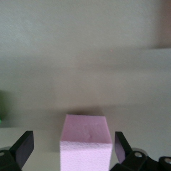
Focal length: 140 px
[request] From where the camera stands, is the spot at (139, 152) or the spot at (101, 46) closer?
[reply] The spot at (139, 152).
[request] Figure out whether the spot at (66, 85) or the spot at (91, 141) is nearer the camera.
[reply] The spot at (91, 141).
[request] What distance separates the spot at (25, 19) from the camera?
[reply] 0.175 metres.
